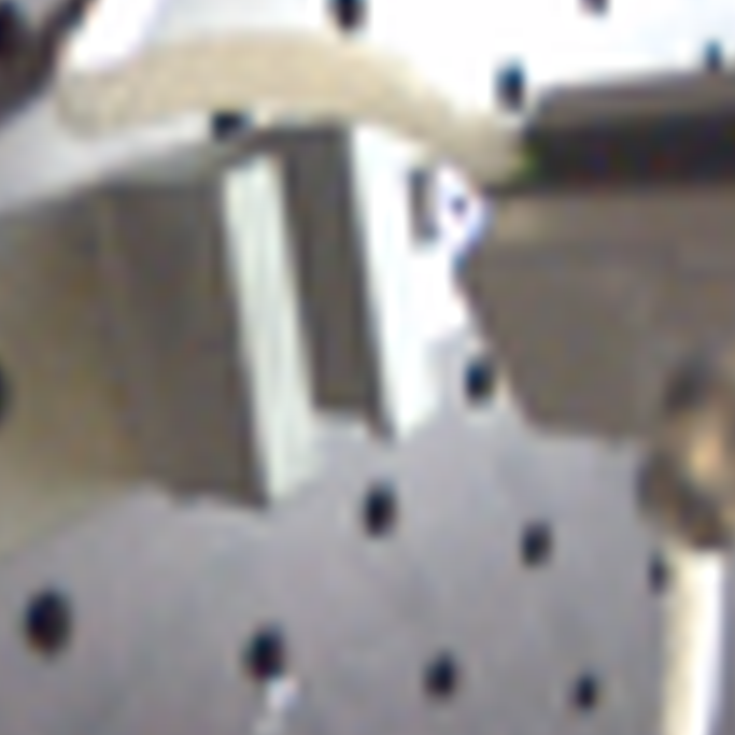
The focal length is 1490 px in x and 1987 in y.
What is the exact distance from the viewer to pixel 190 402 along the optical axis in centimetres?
17.2

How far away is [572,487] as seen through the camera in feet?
0.797

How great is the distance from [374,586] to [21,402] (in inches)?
2.50

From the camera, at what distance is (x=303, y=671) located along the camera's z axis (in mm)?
207

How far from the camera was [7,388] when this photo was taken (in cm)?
17.1

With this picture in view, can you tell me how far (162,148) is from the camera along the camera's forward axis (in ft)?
0.616

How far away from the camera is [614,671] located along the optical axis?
0.253m

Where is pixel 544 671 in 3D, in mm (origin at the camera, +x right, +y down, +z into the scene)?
(29, 37, 241)

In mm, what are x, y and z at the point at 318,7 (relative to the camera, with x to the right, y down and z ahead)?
(-7, -37, 203)

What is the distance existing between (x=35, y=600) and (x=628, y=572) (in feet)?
0.364

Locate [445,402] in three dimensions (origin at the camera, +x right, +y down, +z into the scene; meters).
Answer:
(0.012, 0.004, 0.223)

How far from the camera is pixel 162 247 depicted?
0.558ft

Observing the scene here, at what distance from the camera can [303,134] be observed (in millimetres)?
183

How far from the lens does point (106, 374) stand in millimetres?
179

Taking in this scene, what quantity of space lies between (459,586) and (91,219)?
7.8 cm

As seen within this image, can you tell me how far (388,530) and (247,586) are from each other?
27mm
